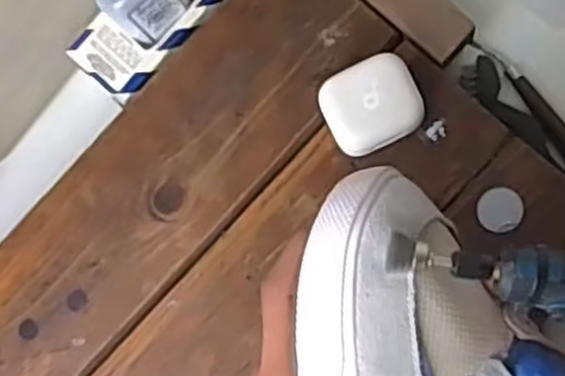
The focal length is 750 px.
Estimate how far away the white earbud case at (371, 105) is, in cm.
44.6
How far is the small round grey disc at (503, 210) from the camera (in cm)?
45.0
